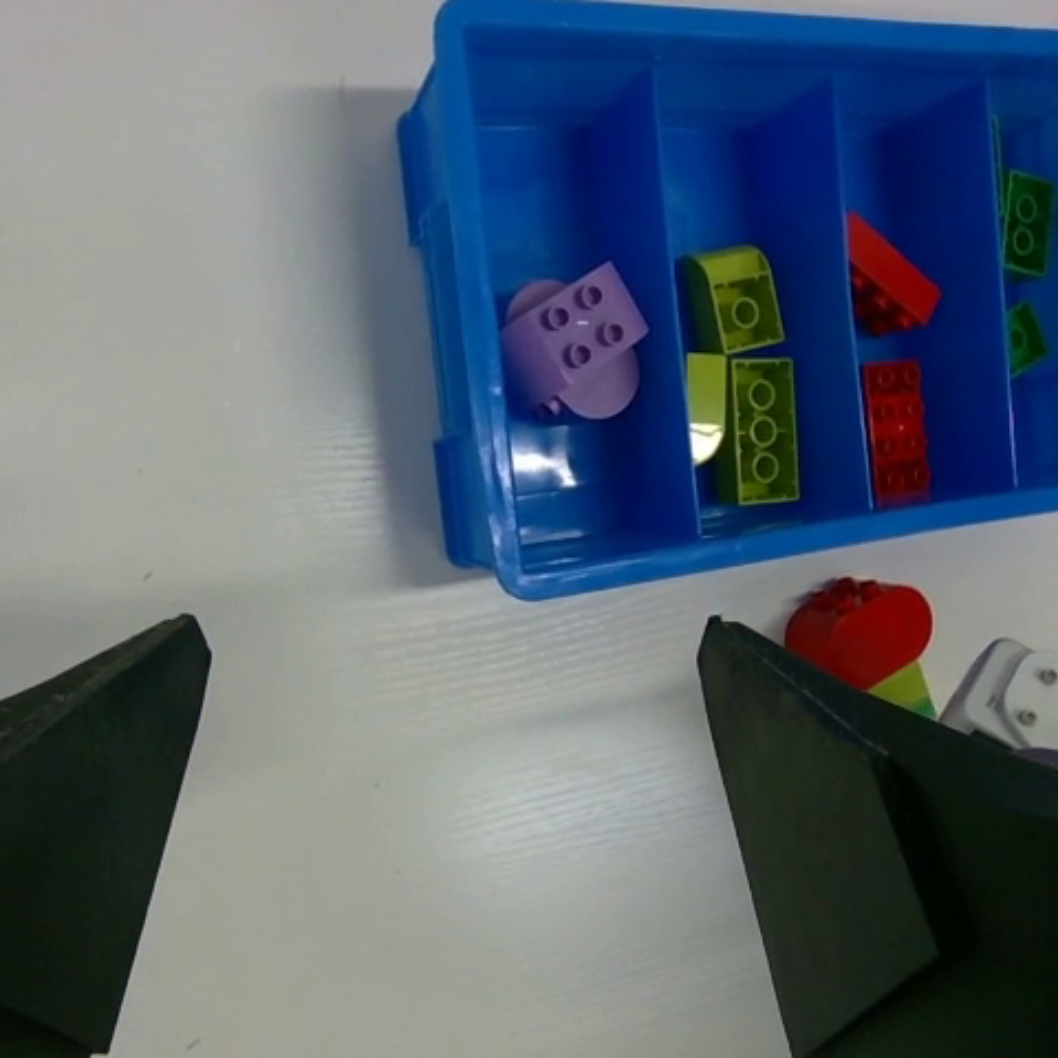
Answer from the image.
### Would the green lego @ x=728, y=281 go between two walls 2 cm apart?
No.

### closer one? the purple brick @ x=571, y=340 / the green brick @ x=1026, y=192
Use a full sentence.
Looking at the purple brick @ x=571, y=340 and the green brick @ x=1026, y=192, what sits nearer the lens is the purple brick.

